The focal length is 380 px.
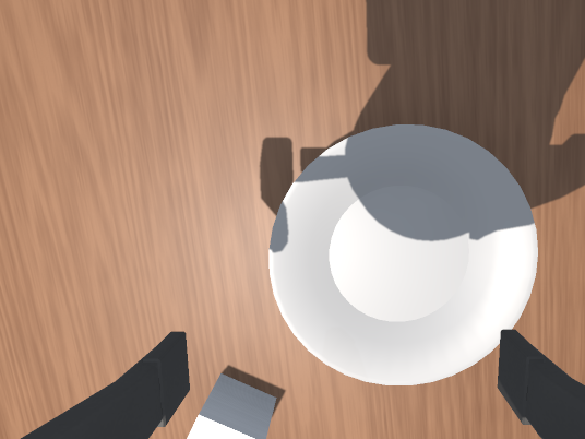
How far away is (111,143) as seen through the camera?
225 mm

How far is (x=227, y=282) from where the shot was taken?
230 mm

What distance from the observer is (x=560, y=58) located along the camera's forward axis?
0.610 feet

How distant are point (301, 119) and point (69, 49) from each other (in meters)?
0.129

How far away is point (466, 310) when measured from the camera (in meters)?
0.205

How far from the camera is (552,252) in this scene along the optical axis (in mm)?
202

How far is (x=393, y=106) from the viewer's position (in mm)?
202

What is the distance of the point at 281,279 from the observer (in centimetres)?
20.7

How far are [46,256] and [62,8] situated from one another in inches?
5.38

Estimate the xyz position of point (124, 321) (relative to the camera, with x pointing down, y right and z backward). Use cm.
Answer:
(6.2, -9.8, -24.2)

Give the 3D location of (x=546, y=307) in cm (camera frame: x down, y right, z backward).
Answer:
(5.3, 15.4, -20.8)

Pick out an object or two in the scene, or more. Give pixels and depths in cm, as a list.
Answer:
- plate (403, 254): 21.0 cm
- cube (226, 434): 20.3 cm

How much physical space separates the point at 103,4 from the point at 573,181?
0.275 m

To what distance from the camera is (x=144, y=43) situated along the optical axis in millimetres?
214

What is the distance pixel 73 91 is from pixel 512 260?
0.844 ft
